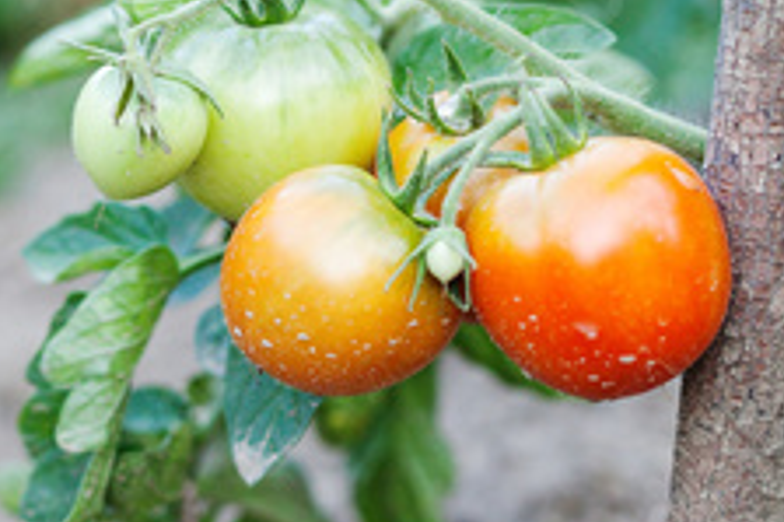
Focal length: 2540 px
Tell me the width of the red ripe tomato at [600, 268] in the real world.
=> 6 cm
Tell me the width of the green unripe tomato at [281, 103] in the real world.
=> 6 cm
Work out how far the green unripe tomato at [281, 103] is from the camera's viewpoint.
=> 62 cm
